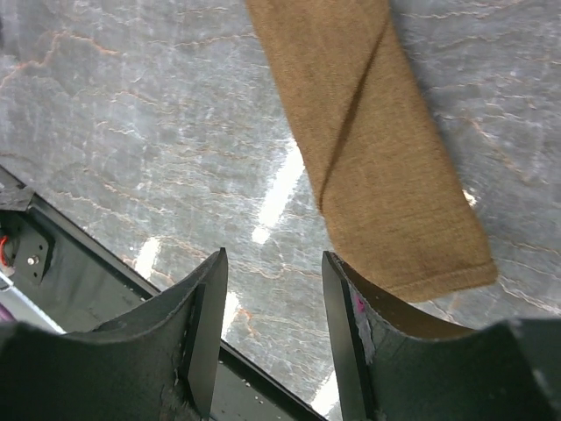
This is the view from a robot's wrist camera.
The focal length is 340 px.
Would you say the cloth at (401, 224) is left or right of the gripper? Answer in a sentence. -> The cloth at (401, 224) lies to the gripper's right.
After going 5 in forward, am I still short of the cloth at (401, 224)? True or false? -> false
